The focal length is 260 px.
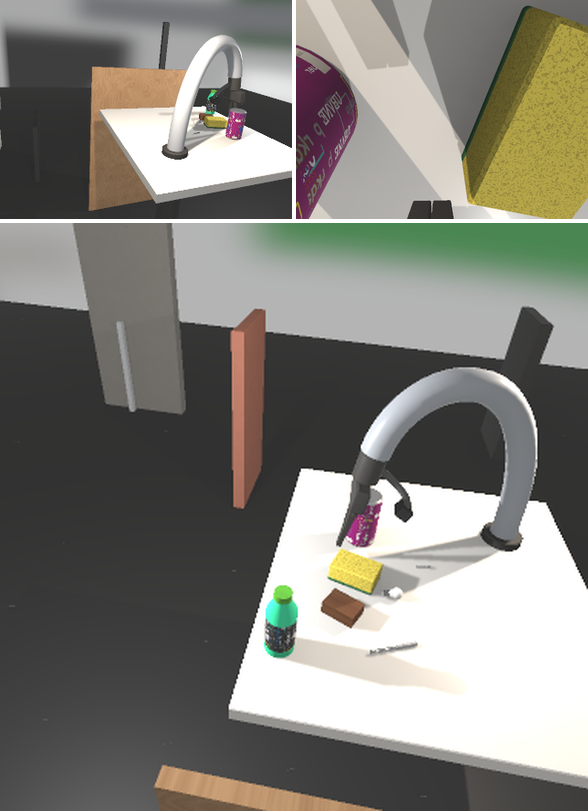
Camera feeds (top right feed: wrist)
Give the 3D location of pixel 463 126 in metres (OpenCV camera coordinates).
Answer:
(0.013, 0.010, 0.154)

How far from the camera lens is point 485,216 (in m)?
0.188

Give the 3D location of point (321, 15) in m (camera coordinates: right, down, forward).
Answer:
(-0.055, -0.043, 0.126)

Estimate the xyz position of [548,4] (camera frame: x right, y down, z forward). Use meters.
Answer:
(0.050, -0.049, 0.125)

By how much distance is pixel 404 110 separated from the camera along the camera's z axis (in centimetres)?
14.9

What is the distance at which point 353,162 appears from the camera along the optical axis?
0.537ft

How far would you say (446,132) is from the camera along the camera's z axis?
15.5 centimetres

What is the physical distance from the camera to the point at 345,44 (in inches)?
5.21

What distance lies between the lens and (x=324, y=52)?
0.134 metres

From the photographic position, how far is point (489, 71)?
13.9 centimetres

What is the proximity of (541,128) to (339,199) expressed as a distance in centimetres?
14.0

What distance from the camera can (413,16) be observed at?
0.127 meters

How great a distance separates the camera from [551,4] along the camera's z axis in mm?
125
